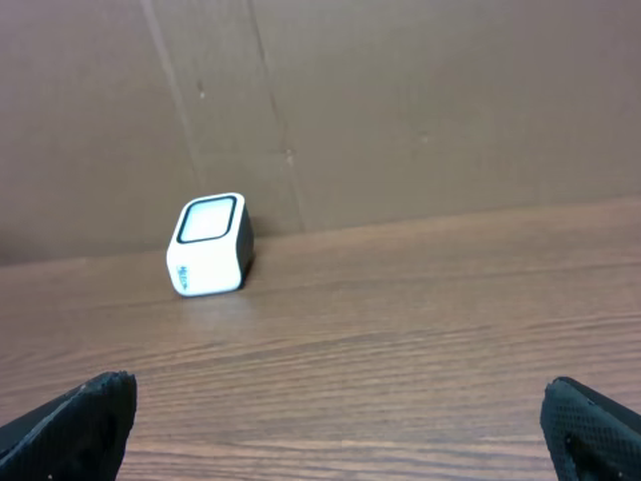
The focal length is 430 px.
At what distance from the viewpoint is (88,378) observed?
17.31 inches

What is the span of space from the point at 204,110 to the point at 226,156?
7.1cm

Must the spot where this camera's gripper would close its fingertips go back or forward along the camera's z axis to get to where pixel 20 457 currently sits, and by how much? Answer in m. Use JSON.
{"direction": "back", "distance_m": 0.029}

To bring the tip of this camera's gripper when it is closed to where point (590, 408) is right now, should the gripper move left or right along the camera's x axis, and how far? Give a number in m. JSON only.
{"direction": "right", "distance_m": 0.045}

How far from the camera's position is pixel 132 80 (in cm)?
62.0

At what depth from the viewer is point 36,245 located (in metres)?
0.799

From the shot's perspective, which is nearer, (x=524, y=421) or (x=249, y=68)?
(x=524, y=421)

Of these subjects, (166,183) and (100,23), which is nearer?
(100,23)

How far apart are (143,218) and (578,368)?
2.107 ft

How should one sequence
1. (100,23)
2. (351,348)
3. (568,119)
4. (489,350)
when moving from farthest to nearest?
(100,23), (568,119), (351,348), (489,350)

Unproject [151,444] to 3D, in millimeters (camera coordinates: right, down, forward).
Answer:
(-133, 160, 345)

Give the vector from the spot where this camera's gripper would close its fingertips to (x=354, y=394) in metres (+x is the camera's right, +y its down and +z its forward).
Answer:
(0.024, 0.089, 0.251)

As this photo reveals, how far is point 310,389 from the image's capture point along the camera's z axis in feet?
1.185

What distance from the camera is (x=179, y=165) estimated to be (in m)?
0.663

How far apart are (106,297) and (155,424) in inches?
11.64

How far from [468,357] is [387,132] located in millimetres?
332

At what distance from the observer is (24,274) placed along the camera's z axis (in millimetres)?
745

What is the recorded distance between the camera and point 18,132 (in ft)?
2.302

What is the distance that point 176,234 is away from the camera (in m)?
0.560

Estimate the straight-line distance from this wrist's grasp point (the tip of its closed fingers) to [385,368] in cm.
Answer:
28.5

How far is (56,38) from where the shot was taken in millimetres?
616

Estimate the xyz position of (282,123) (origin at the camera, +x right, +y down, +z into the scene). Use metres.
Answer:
(-0.052, -0.162, 0.602)

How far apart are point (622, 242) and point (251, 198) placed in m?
0.485

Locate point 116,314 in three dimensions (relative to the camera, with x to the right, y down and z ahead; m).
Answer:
(-0.253, 0.092, 0.549)

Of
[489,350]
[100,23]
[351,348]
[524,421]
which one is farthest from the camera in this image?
[100,23]

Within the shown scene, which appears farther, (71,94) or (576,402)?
(71,94)

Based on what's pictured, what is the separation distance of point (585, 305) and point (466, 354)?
124 mm
